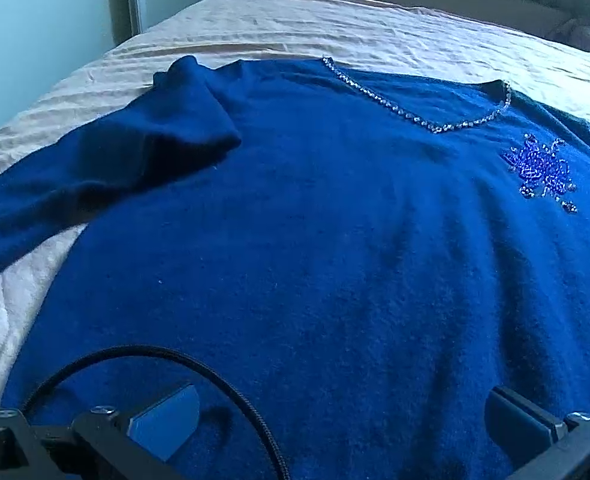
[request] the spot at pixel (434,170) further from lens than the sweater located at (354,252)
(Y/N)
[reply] Y.
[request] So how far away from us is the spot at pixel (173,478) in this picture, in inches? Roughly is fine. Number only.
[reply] 3
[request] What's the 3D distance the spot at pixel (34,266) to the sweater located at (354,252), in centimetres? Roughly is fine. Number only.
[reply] 18
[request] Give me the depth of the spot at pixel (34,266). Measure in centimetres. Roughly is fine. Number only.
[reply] 22
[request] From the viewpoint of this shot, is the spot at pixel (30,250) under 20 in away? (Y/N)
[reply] Y.
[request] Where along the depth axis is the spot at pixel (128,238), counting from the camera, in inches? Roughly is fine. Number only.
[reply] 9
